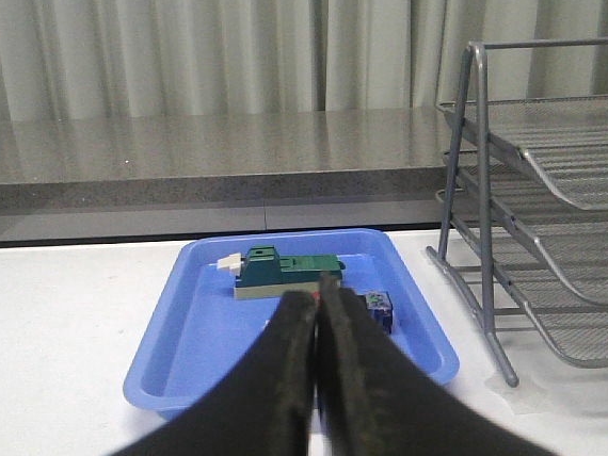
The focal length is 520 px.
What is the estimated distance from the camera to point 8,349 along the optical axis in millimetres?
518

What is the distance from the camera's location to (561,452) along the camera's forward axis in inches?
14.30

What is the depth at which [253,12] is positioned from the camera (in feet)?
3.845

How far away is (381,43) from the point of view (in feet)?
3.991

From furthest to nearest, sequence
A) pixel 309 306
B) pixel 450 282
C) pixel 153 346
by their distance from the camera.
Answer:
pixel 450 282 → pixel 153 346 → pixel 309 306

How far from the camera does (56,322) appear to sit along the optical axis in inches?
22.19

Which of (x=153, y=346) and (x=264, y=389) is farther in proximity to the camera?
(x=153, y=346)

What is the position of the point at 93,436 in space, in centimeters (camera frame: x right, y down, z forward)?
(-15.7, 15.5, 40.6)

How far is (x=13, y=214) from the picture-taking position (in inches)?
29.39

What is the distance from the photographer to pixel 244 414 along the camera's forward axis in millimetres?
70

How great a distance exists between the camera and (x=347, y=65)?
1.258 meters

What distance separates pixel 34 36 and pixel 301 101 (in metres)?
0.643

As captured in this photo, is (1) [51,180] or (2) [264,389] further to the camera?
(1) [51,180]

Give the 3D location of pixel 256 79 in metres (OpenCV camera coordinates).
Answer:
(-0.113, -0.354, 1.233)

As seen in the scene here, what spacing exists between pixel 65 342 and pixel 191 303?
125 millimetres

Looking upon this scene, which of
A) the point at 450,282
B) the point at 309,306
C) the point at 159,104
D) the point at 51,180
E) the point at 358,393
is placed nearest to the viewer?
the point at 358,393

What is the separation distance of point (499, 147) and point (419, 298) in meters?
0.163

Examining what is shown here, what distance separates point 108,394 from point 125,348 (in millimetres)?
66

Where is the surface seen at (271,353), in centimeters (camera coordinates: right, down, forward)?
(-0.5, 2.1, 9.0)

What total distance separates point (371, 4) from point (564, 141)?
0.758m

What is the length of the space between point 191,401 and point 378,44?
40.64 inches

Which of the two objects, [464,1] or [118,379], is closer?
[118,379]

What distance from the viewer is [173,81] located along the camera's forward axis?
1.277 m
